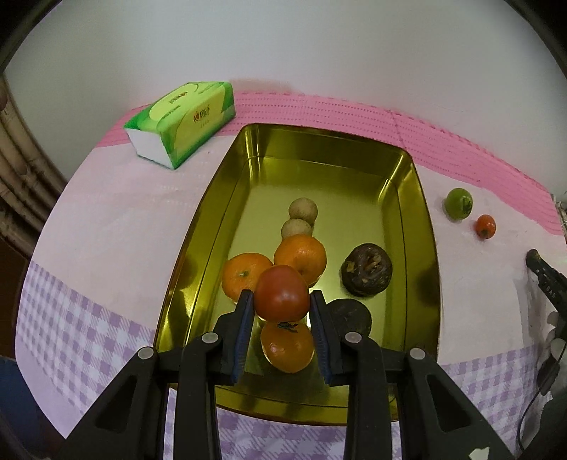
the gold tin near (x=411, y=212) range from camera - 0.181 m
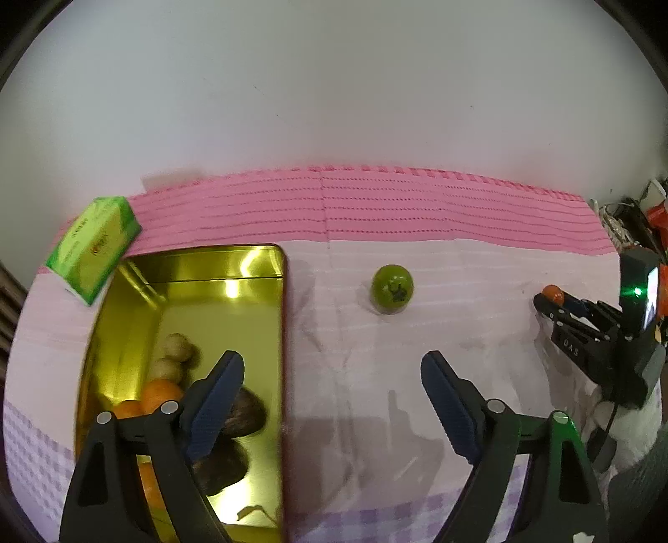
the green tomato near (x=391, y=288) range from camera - 0.203 m
